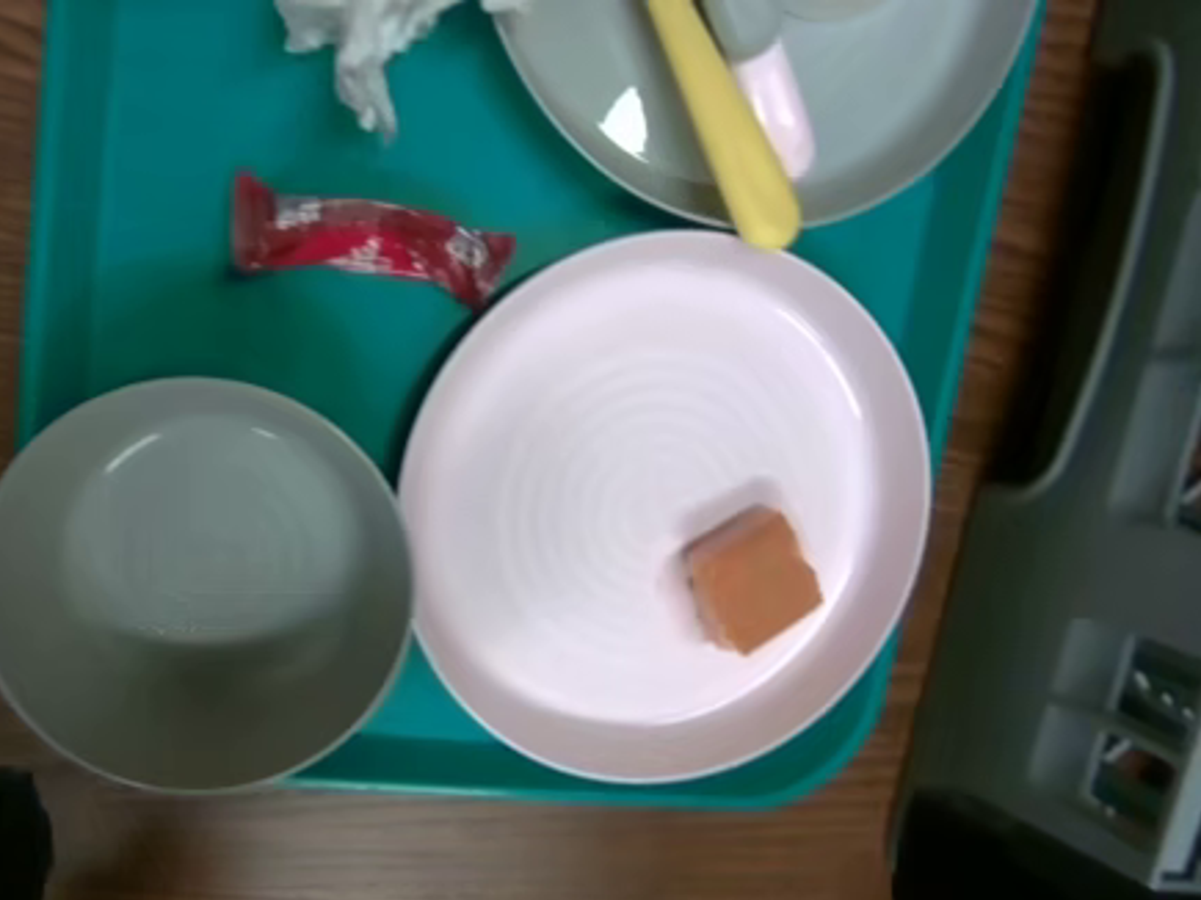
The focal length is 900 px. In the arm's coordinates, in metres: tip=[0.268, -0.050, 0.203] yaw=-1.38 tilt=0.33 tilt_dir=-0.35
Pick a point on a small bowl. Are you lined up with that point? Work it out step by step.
Small bowl: pixel (191, 586)
Spot straight below the gripper: (365, 506)
Offset right in the picture ≈ -0.056 m
Offset up in the picture ≈ -0.029 m
Picture right, in the arm's axes = (cos(yaw), sin(yaw)) = (cos(-1.38), sin(-1.38)) = (0.190, -0.982)
Picture up, in the arm's axes = (-sin(yaw), cos(yaw)) = (0.982, 0.190)
Move = offset right × picture right + offset up × picture up = -0.056 × (0.190, -0.982) + (-0.029) × (0.982, 0.190) = (-0.039, 0.049) m
New position = tip + move = (0.268, -0.050) + (-0.039, 0.049) = (0.229, -0.001) m
Distance to move = √((-0.039)² + 0.049²) = 0.063 m
Lined up (within 0.02 m)? 0.063 ≥ 0.02, so no
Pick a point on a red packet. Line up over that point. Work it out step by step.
Red packet: pixel (371, 236)
Spot straight below the gripper: (365, 506)
Offset right in the picture ≈ 0.004 m
Offset up in the picture ≈ 0.083 m
Picture right, in the arm's axes = (cos(yaw), sin(yaw)) = (cos(-1.38), sin(-1.38)) = (0.190, -0.982)
Picture up, in the arm's axes = (-sin(yaw), cos(yaw)) = (0.982, 0.190)
Move = offset right × picture right + offset up × picture up = 0.004 × (0.190, -0.982) + 0.083 × (0.982, 0.190) = (0.082, 0.012) m
New position = tip + move = (0.268, -0.050) + (0.082, 0.012) = (0.350, -0.038) m
Distance to move = √(0.082² + 0.012²) = 0.083 m
Lined up to begin with (within 0.02 m)? 0.083 ≥ 0.02, so no
